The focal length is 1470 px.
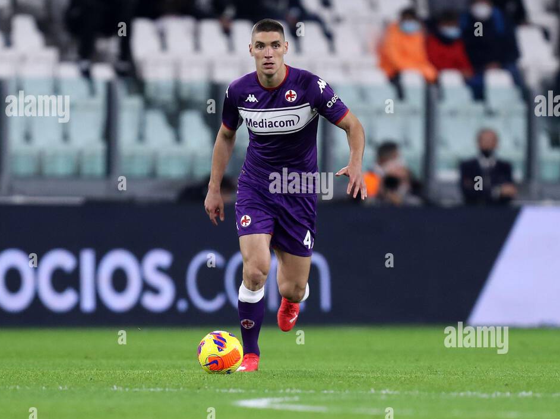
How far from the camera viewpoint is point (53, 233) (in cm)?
1551

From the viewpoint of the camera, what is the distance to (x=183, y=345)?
13301 mm

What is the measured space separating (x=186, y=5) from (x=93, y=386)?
10066mm

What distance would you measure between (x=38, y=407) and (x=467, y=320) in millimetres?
9071

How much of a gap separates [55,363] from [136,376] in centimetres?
145

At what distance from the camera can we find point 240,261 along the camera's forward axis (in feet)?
51.4

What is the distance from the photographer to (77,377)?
9.64m

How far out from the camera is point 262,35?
958cm

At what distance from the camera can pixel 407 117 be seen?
53.0 ft

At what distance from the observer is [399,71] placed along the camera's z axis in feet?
59.0

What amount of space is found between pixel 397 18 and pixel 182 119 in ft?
14.4

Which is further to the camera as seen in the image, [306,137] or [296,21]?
[296,21]

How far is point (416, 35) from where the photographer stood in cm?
1823

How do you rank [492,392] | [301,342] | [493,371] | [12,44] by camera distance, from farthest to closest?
[12,44] > [301,342] > [493,371] > [492,392]

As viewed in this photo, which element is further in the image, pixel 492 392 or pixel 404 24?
pixel 404 24

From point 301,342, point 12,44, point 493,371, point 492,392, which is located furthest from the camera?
point 12,44

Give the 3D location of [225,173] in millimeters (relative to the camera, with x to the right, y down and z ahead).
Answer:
(-592, -386, 15925)

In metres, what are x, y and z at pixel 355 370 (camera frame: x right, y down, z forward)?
(0.53, 1.13, 10.30)

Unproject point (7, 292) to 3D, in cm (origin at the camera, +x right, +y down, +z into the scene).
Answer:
(-283, 86, 1531)

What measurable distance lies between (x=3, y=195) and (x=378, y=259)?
411 centimetres

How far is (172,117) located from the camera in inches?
617

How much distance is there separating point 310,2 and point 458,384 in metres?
11.1
